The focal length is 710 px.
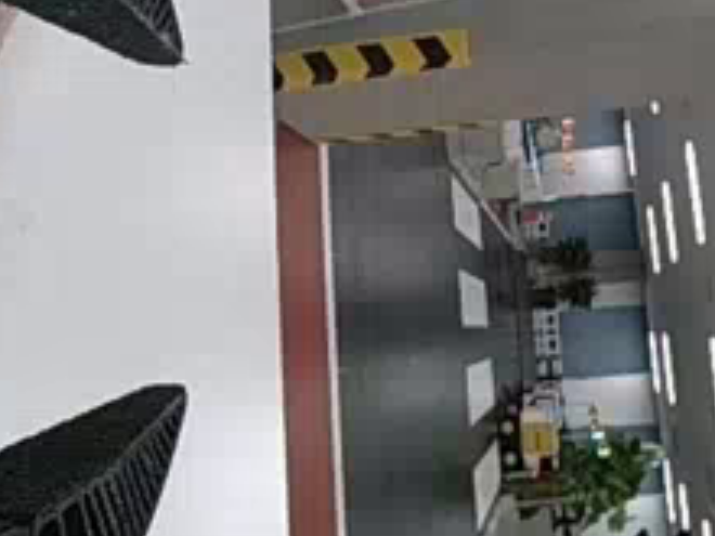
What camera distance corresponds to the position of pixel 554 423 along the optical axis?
8.607 metres

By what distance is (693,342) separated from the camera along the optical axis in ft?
26.086

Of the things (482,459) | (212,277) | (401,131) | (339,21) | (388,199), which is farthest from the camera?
(482,459)

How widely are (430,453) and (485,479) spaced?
244.3 centimetres

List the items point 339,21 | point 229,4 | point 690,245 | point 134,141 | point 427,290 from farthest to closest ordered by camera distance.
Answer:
point 690,245
point 427,290
point 339,21
point 229,4
point 134,141

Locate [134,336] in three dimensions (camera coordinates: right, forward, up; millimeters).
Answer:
(-124, 426, -38)

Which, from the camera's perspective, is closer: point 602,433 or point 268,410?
point 268,410

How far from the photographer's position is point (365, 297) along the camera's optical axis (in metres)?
3.707

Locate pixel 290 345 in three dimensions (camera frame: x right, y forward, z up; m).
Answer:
(-0.237, 2.715, -0.287)

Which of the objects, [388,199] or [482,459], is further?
[482,459]

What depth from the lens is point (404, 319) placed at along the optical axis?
4.436 meters

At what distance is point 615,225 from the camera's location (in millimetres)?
8488

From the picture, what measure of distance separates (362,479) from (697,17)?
2.438 metres

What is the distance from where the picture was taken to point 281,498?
23.28 inches

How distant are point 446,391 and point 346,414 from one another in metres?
2.448

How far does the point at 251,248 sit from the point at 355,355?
114.90 inches

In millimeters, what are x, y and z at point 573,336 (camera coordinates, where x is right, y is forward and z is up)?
(2718, 8653, -860)

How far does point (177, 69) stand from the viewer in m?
0.490

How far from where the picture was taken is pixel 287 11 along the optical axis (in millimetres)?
2289

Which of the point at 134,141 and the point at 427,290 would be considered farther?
the point at 427,290

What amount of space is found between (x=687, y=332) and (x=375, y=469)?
5845mm

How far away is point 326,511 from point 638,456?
6319mm

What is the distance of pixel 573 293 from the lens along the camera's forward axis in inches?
340.21
